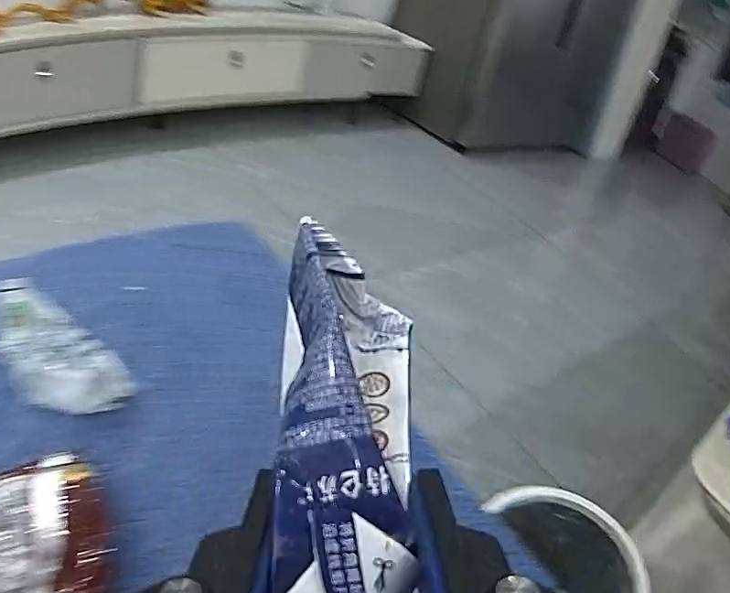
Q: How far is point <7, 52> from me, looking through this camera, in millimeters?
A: Estimated at 1209 mm.
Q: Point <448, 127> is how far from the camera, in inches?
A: About 88.3 in.
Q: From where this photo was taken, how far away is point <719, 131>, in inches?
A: I'd estimate 128.1 in.
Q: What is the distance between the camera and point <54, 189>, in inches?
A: About 54.8 in from the camera.
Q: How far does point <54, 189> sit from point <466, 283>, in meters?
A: Estimated: 1.168 m.
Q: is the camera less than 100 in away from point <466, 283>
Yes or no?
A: yes
